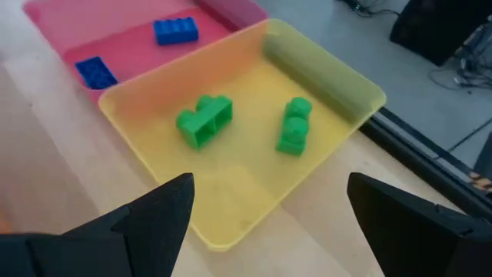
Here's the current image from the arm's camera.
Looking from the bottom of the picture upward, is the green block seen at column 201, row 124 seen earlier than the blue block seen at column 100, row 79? Yes.
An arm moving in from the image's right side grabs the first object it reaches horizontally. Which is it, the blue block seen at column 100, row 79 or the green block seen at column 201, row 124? The green block.
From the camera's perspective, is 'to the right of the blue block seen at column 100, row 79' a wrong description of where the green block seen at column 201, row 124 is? No.
